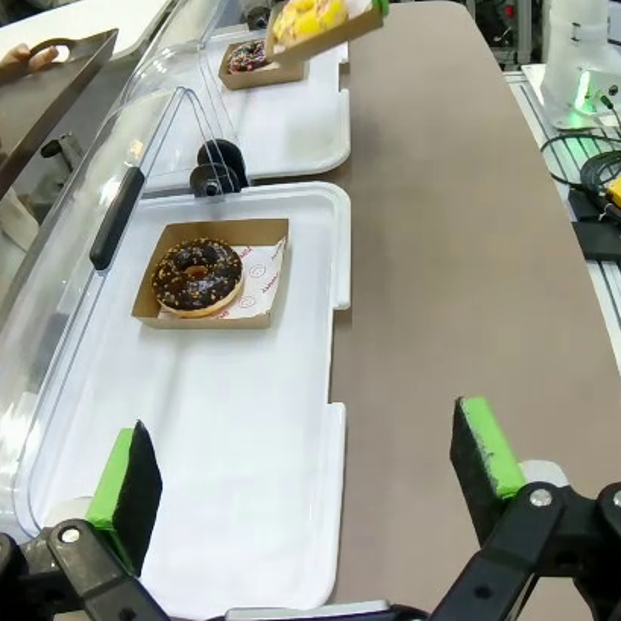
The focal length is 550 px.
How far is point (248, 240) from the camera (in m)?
0.59
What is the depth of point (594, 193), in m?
0.70
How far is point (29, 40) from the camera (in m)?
1.43
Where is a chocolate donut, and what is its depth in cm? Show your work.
Location: (198, 278)
Endpoints: (152, 277), (242, 277)
Apparent size = 242 - 152 = 90 px
Actual size: about 9.2 cm
Depth = focal length * actual size / apparent size = 550 * 9.2 / 90 = 56.2 cm
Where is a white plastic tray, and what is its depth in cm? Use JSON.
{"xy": [239, 415], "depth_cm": 45.9}
